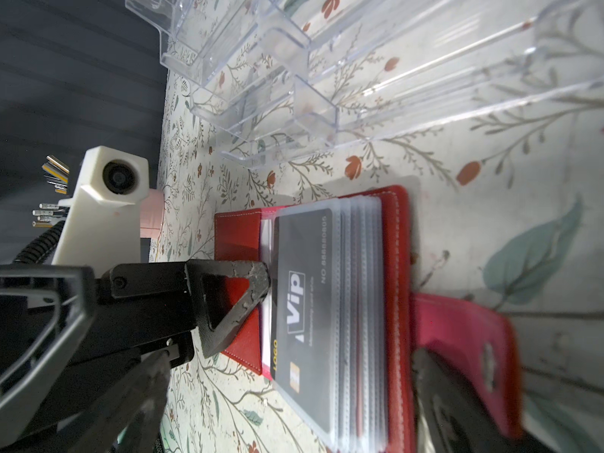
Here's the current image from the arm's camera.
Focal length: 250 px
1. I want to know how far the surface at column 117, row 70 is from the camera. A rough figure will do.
~523 mm
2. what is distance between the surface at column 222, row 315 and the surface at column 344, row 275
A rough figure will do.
~107 mm
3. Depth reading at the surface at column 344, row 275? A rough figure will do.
~96 mm
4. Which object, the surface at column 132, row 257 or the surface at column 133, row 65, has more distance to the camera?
the surface at column 133, row 65
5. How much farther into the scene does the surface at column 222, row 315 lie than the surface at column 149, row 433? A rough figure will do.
~88 mm
